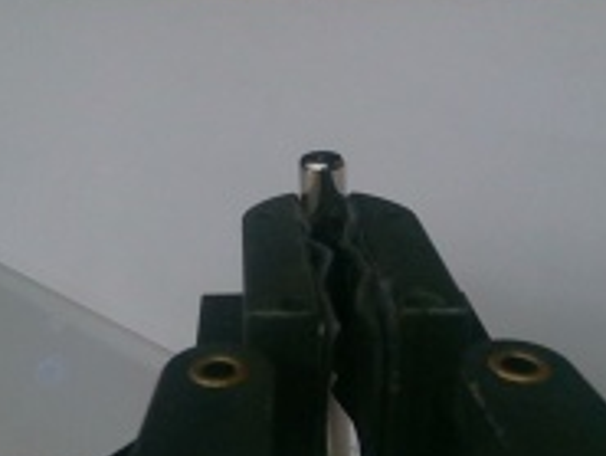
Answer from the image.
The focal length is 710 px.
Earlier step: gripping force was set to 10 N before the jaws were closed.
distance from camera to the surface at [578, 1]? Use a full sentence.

In this image, the depth of the surface at [578, 1] is roughly 19.8 cm.

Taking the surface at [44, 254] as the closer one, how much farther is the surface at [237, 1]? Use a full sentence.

From the camera, the surface at [237, 1] is more distant than the surface at [44, 254] by 5.8 cm.

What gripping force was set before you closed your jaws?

The gripping force was set to 10 N.

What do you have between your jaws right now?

A small, shiny metal pin

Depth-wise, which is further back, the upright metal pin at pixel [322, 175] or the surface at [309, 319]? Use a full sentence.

Of the pair the upright metal pin at pixel [322, 175] and the surface at [309, 319], the one farther out is the upright metal pin at pixel [322, 175].

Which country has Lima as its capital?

Peru

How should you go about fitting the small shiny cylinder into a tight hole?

Line it up straight with the hole and lower it gently so it doesn't jam.

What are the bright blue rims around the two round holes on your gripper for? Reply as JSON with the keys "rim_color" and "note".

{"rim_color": "brass", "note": "The rims are brass-colored, not bright blue, and the photo doesn't show what they are for."}

